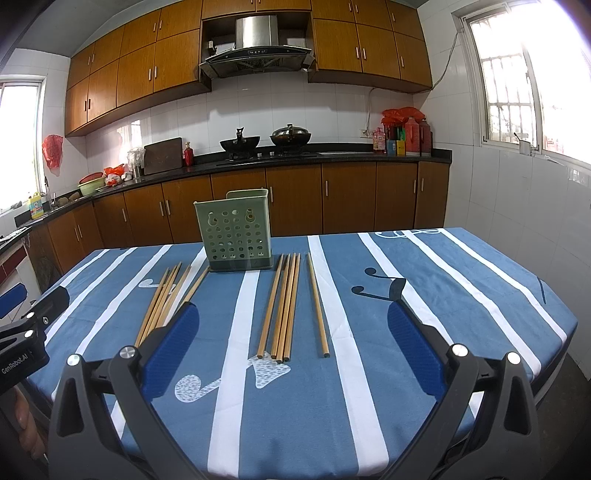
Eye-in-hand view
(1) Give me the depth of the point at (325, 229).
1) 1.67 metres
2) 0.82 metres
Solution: 1
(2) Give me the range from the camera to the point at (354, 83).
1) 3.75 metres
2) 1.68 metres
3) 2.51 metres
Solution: 2
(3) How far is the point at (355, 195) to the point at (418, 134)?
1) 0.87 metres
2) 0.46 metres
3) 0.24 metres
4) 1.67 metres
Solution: 1
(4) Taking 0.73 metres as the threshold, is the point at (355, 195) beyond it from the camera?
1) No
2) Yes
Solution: 2
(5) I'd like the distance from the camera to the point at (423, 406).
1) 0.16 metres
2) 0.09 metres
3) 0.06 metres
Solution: 1
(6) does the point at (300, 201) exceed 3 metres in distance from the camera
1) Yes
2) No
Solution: 2
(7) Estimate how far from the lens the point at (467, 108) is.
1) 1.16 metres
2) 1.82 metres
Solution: 1
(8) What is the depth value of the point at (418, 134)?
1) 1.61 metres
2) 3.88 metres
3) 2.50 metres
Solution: 1
